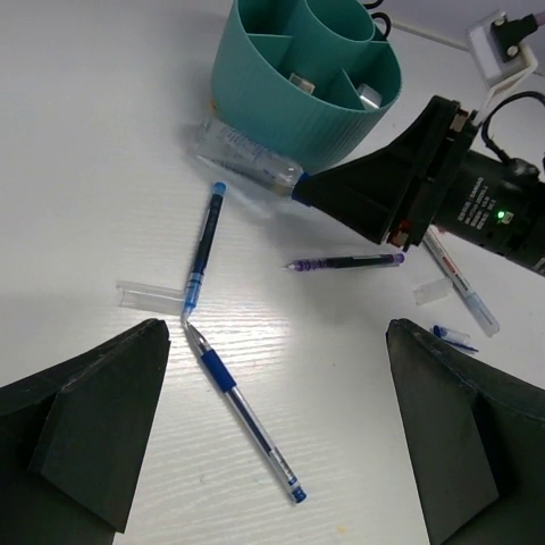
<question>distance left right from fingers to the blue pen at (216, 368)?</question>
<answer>1.7 inches left</answer>
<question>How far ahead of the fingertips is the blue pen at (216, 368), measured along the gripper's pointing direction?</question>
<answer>2.2 inches</answer>
